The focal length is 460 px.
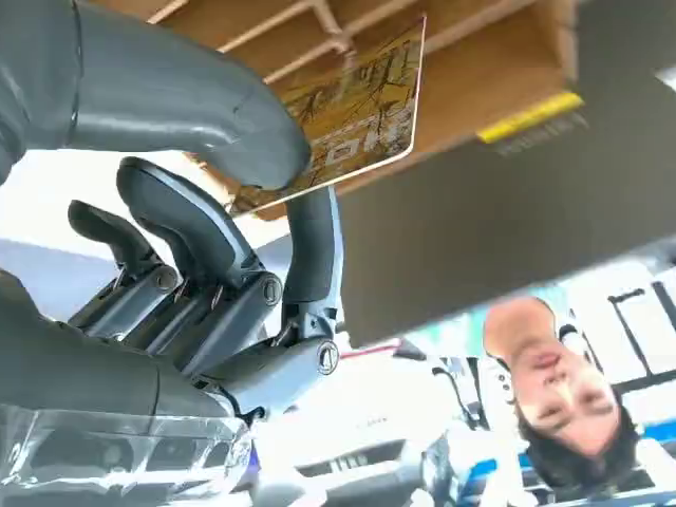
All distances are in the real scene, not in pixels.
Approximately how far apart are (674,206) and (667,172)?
27mm

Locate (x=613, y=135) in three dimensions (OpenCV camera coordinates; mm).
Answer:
(188, -81, 328)

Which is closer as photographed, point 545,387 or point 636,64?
point 636,64

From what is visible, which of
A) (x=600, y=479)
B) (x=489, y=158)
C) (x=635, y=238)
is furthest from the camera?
(x=600, y=479)

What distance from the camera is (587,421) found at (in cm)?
76.5

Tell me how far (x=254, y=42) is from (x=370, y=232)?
0.19m

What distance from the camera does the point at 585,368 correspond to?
801 millimetres

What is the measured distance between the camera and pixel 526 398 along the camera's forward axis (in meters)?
0.82

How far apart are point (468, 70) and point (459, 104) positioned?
0.073ft

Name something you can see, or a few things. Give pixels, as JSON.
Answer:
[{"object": "yellow card", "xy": [357, 107]}]

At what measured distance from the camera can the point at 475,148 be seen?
0.38 metres

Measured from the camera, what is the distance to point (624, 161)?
12.31 inches

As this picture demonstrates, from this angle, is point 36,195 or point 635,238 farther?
point 36,195

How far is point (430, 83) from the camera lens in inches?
11.20

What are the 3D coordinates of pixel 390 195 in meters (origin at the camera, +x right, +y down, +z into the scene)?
(0.043, -0.049, 0.394)

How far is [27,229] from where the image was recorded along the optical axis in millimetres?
468

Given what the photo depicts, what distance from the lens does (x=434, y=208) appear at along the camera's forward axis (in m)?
0.36

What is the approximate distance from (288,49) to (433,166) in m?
0.20
